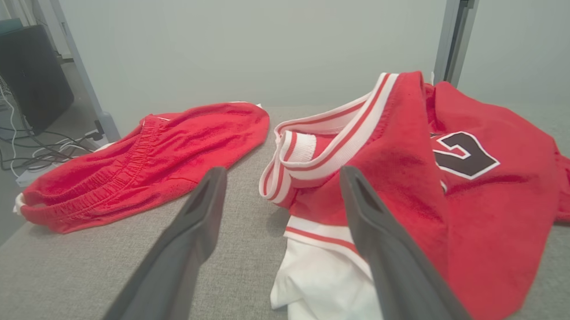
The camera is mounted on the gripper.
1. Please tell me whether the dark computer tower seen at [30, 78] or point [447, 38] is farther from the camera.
dark computer tower seen at [30, 78]
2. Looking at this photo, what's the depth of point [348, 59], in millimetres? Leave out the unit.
713
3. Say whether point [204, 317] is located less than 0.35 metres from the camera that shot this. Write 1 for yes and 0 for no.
1
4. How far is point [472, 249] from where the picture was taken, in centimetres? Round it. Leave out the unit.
19
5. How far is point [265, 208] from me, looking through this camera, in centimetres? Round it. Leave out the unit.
26
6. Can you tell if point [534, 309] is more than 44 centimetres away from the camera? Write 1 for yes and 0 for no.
0
